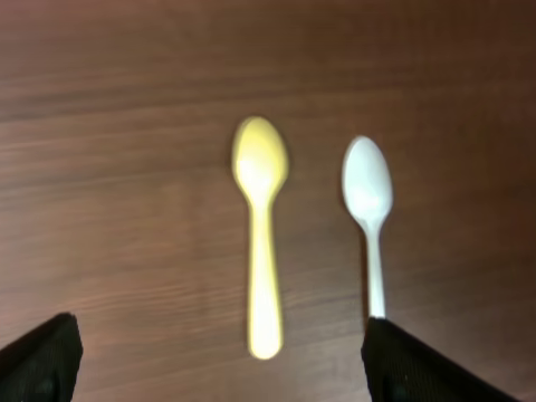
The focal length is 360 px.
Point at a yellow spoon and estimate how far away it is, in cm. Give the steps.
Position in the image: (260, 163)
Edge pixels: (260, 117), (260, 359)
Apparent size = 359 − 117 = 242 px
True size ≈ 16.1 cm
Depth = focal length × true size ÷ apparent size = 360 × 16.1 ÷ 242 = 24.0 cm
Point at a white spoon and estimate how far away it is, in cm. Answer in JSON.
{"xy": [366, 188], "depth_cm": 25.1}
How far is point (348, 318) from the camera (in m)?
0.259
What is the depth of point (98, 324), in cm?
22.8
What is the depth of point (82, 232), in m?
0.222
